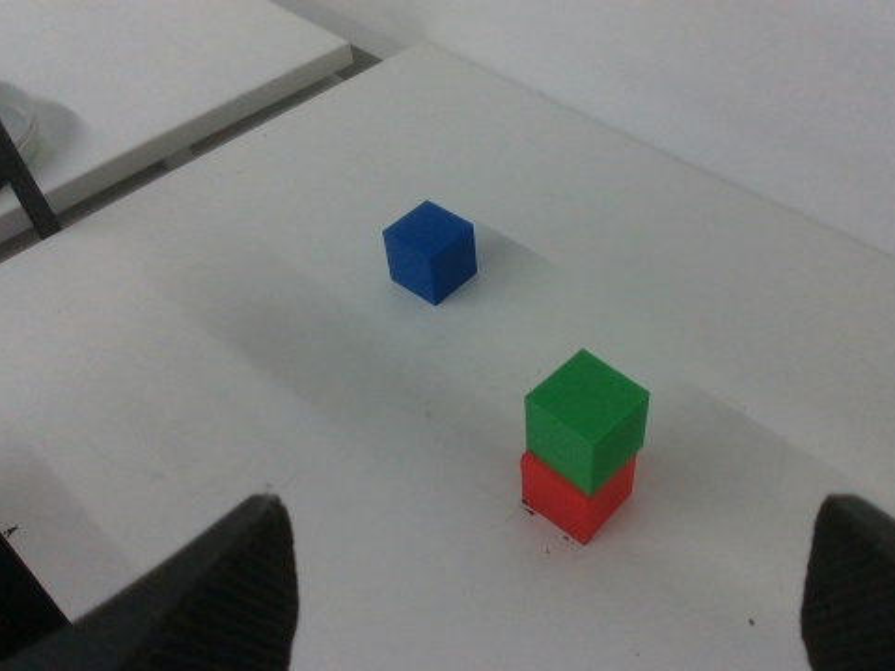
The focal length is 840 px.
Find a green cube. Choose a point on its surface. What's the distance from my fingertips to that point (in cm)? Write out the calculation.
Where the fingertips would meet: pixel (552, 558), depth ≈ 11.9 cm
Green cube: pixel (586, 407), depth ≈ 45.5 cm
Forward = object depth - fingertip depth = 45.5 - 11.9 = 33.6 cm
Right of the fingertips ≈ 3.7 cm
Down from the fingertips ≈ 0.8 cm
Straight-line distance = √(forward² + right² + down²) = √(33.6² + 3.7² + 0.8²) = 33.8 cm
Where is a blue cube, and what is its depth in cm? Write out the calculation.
Location: (427, 235)
Opposite edges: (394, 281), (464, 222)
Size in pixels = √((464 - 394)² + (281 - 222)²) = 92 px
True size ≈ 7.5 cm
Depth = focal length · true size / size in pixels = 840 · 7.5 / 92 = 68.5 cm
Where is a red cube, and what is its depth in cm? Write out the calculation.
Location: (577, 511)
Opposite edges: (523, 496), (624, 500)
Size in pixels = √((624 - 523)² + (500 - 496)²) = 101 px
True size ≈ 6.3 cm
Depth = focal length · true size / size in pixels = 840 · 6.3 / 101 = 52.4 cm
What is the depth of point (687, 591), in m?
0.495
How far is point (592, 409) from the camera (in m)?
0.454
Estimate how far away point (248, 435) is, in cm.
58.3
